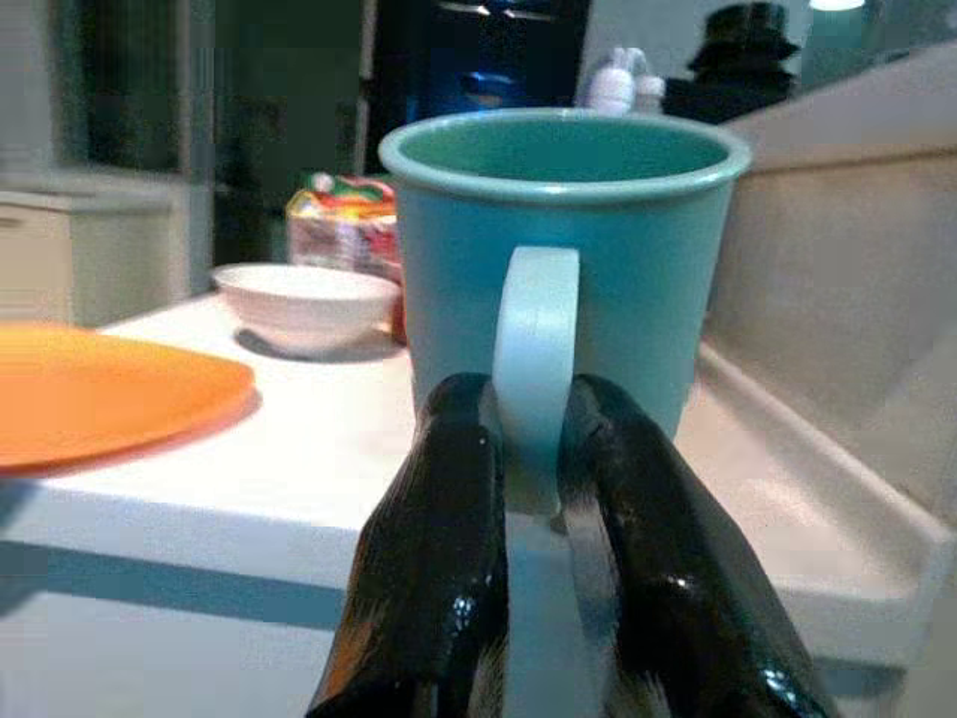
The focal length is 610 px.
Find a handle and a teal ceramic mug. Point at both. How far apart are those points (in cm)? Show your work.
Handle: pixel (533, 367), depth: about 8.9 cm
Teal ceramic mug: pixel (559, 231), depth: about 10.9 cm
Offset in the image plane: about 2.5 cm
Depth offset = 10.9 - 8.9 = 2.0 cm
Straight-line distance = sqrt(offset in the image plane^2 + depth offset^2) = sqrt(2.5^2 + 2.0^2) = 3.2 cm
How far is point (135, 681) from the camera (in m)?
0.321
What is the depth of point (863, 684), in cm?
27.9
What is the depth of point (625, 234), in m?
0.110
